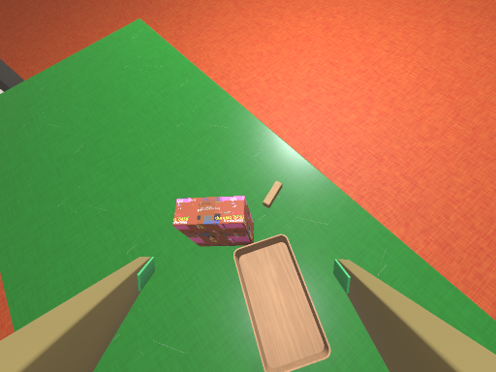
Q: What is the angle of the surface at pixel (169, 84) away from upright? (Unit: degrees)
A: 90
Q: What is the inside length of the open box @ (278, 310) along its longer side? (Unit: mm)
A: 165
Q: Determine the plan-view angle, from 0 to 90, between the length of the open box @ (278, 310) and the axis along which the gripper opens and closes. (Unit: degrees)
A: 72
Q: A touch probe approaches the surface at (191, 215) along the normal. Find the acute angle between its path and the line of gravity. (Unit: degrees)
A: 0
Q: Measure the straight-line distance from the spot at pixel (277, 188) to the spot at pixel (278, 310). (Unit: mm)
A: 203
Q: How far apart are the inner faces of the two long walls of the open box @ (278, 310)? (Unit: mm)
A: 85
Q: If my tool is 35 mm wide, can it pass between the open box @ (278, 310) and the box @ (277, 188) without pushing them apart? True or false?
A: True.
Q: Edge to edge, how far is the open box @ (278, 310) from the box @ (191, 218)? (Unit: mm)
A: 8
